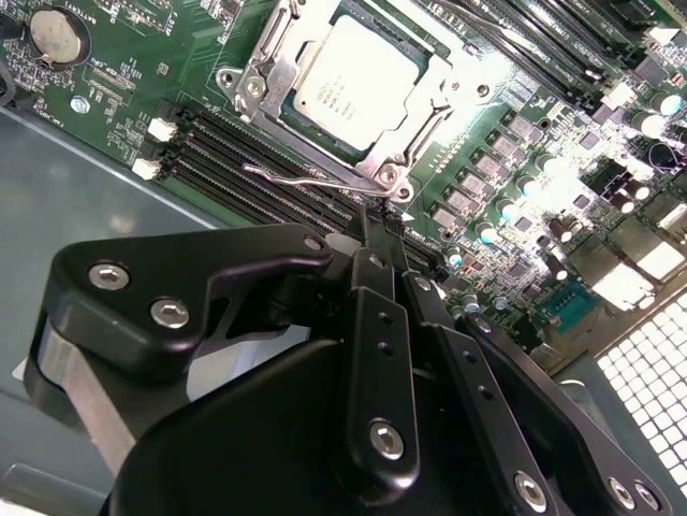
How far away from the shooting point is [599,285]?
0.19 meters

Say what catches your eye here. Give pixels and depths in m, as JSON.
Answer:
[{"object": "cpu", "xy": [341, 81], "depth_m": 0.173}]

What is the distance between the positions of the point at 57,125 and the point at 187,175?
2.53 inches

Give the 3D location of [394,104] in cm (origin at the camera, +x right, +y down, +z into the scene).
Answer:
(2.2, -6.3, 17.8)

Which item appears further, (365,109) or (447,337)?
(365,109)

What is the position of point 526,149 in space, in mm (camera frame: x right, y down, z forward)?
(83, -48, 191)

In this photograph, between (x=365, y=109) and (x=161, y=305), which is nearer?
(x=161, y=305)

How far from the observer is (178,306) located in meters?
0.07

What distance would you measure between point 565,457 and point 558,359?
0.15 m

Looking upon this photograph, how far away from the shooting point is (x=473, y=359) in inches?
3.72

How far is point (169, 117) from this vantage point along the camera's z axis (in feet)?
0.57

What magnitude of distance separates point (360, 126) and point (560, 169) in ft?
0.30

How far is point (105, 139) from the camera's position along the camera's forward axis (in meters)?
0.20

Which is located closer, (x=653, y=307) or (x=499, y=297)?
(x=653, y=307)

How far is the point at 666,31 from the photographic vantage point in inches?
5.93

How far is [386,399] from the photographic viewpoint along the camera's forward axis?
0.07 meters

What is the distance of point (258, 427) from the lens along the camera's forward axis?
0.07 metres

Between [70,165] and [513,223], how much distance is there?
21.4 cm
